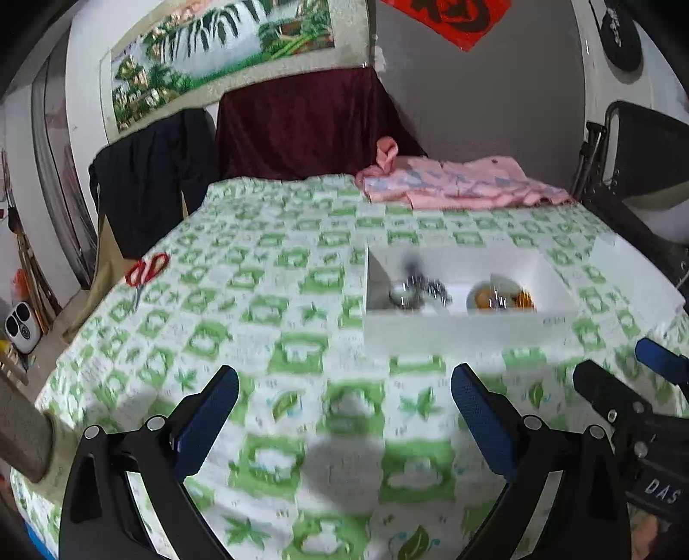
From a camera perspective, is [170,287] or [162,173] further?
[162,173]

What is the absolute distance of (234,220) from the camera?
449 millimetres

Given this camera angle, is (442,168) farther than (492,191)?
Yes

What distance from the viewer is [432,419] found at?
6.01 inches

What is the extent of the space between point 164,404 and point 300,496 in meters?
0.133

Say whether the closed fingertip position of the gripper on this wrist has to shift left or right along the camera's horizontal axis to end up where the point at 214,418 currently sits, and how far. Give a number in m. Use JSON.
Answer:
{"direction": "left", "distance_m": 0.048}

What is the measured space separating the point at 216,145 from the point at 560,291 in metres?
0.776

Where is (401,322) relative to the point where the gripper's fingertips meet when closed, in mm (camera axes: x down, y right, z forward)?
(-16, 38, 43)

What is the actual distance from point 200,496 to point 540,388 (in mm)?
249

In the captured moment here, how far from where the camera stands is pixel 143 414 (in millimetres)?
154

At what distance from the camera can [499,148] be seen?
0.655 m

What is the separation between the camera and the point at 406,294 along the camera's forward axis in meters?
0.234

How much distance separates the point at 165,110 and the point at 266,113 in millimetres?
546

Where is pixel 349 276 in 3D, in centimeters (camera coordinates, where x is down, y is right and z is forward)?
(-1.8, 0.3, 28.1)

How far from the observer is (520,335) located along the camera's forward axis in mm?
174

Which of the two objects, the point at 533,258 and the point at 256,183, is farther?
the point at 256,183

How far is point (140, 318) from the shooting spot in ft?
0.825

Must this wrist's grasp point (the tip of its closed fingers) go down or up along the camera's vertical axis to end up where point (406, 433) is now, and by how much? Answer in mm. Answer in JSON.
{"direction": "down", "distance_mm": 53}

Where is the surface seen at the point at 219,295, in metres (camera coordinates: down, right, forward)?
(0.002, -0.141, 0.273)

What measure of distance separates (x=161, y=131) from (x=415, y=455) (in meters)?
0.999

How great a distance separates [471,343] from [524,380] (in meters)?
0.055

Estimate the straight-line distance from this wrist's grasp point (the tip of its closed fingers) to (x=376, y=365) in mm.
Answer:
68

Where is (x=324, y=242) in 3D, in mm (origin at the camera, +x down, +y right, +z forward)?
(-68, -28, 346)

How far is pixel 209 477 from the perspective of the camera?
0.123 metres

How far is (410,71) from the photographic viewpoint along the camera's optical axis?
0.561 meters

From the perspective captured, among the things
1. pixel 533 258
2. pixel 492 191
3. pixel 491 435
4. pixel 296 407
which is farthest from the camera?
pixel 492 191

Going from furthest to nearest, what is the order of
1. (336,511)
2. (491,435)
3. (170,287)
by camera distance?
(170,287) → (336,511) → (491,435)
